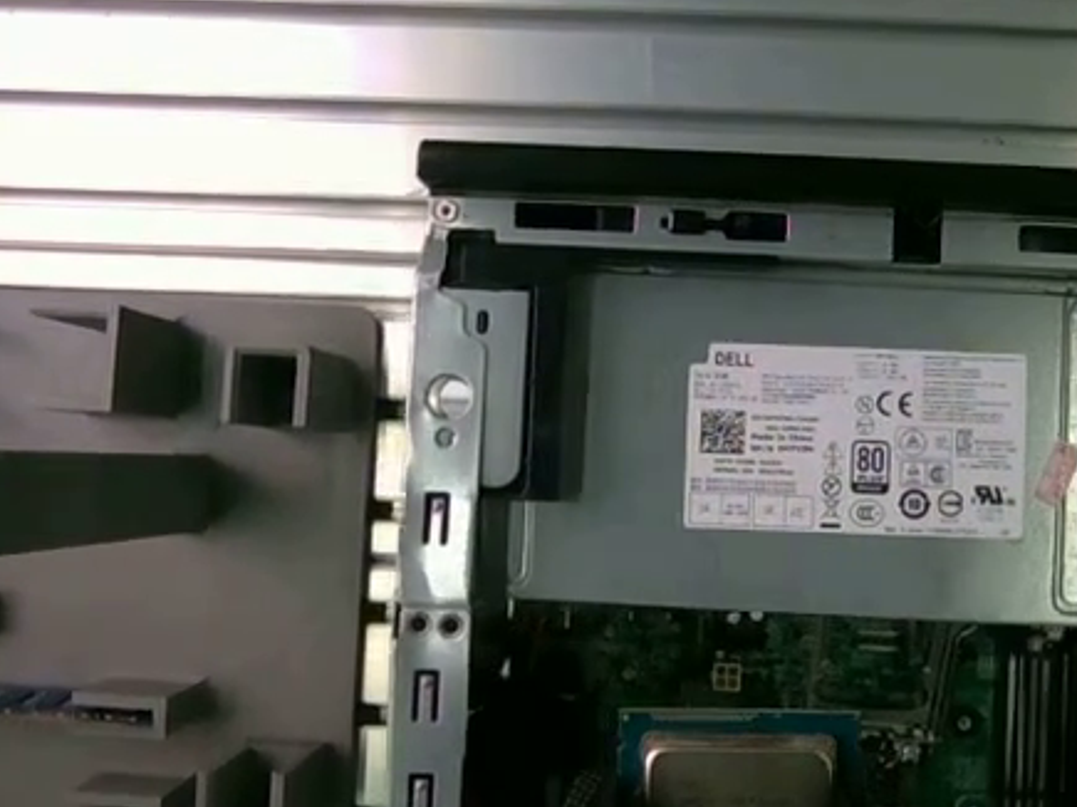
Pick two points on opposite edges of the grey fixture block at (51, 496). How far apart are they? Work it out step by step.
Actual size ≈ 2.8 cm
Edges: (51, 451), (51, 548)
Size in the image = 548 - 451 = 97 px
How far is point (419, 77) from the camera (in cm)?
39.2
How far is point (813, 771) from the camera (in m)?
0.147
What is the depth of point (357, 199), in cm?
39.0
